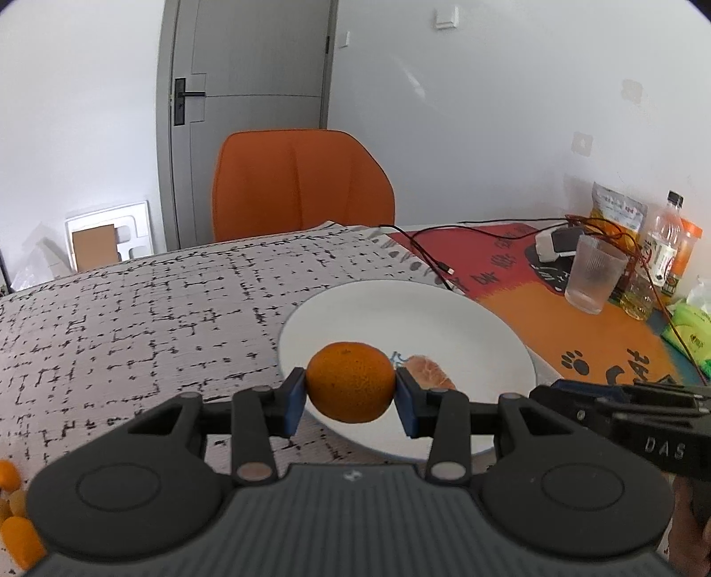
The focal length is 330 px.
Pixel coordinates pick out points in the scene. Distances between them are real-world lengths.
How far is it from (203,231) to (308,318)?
1.536 m

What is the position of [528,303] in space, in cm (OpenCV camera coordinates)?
(24.6, 0.9, 42.0)

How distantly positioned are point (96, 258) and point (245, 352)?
60.35 inches

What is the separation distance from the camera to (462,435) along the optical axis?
73 mm

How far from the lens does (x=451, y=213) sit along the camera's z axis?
1.058 metres

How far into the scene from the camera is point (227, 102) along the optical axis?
4.294 feet

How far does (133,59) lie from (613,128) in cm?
179.2

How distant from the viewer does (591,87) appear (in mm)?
512

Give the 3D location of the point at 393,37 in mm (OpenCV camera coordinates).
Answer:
(161, -1046, 1024)

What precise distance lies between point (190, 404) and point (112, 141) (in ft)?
5.444

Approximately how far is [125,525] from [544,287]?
55.8 cm

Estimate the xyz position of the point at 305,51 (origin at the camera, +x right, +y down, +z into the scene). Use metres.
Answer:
(-0.246, -1.264, 1.350)

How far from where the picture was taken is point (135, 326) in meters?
0.285

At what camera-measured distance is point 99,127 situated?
3.371 ft

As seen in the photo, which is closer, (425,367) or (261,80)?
(425,367)

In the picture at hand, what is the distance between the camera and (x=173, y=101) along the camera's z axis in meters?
1.165

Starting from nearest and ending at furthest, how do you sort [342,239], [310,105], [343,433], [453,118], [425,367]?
[343,433] < [425,367] < [342,239] < [453,118] < [310,105]

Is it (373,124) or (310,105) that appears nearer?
(373,124)

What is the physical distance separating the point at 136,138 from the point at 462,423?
1.690m

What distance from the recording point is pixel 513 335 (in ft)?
0.901

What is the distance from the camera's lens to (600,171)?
577 millimetres

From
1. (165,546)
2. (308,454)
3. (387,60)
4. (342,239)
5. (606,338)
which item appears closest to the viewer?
(165,546)

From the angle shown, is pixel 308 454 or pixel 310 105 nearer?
pixel 308 454
